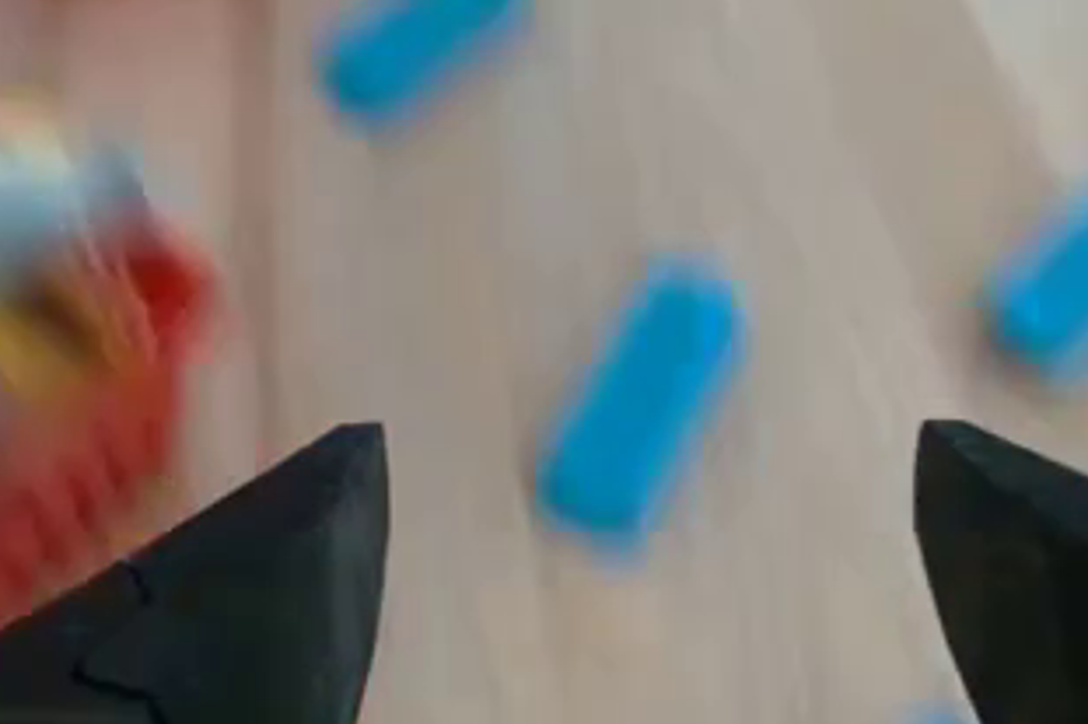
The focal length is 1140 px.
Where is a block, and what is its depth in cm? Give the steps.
Location: (641, 393)
Edges: (586, 374), (701, 434)
Size in the image = √((701 - 586)² + (434 - 374)²) = 130 px
Physical size ≈ 2.5 cm
Depth = focal length × physical size / size in the image = 1140 × 2.5 / 130 = 21.9 cm
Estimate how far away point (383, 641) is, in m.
0.203
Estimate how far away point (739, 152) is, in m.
0.276
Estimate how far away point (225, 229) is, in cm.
25.0
